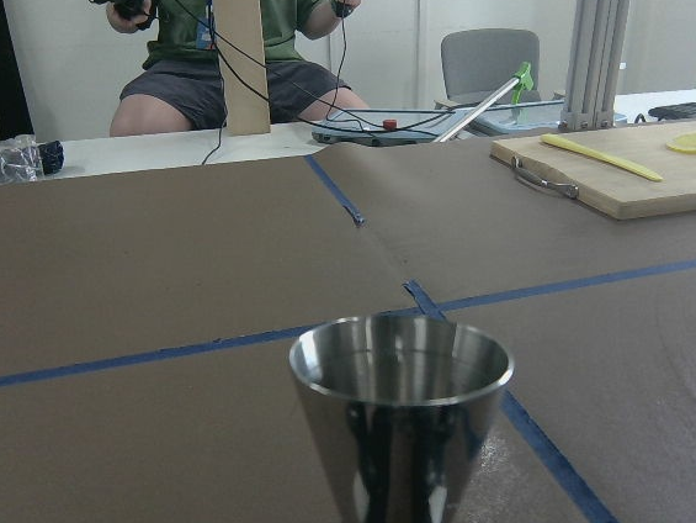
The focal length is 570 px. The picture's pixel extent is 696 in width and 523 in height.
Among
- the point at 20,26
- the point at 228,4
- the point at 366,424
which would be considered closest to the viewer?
the point at 366,424

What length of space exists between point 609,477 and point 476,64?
7.677 feet

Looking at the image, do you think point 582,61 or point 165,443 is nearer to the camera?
point 165,443

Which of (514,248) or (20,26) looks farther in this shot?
(20,26)

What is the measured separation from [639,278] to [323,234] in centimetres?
24.4

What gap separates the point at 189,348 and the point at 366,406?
0.730 ft

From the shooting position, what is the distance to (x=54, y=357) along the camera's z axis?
1.104 ft

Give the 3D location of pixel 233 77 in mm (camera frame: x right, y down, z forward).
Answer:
(-246, -395, 1224)

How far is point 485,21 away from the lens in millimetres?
2700

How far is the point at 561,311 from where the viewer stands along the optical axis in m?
0.364

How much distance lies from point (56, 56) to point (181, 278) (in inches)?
88.52

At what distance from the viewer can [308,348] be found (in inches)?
7.01

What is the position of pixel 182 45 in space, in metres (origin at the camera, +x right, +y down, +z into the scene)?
(-0.450, -0.590, 1.554)

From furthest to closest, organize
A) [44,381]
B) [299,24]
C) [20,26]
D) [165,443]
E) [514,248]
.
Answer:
[20,26]
[299,24]
[514,248]
[44,381]
[165,443]

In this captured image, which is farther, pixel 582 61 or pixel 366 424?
pixel 582 61

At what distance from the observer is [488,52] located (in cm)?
235.2

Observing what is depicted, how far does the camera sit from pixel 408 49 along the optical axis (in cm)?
265.0

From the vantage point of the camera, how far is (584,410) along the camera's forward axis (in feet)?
0.919

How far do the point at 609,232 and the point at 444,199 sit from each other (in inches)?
6.02

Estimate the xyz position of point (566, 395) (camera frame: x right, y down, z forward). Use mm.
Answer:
(111, 68, 291)

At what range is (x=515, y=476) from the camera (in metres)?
0.244

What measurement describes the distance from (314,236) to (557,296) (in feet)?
0.664

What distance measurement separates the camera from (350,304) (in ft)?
1.247
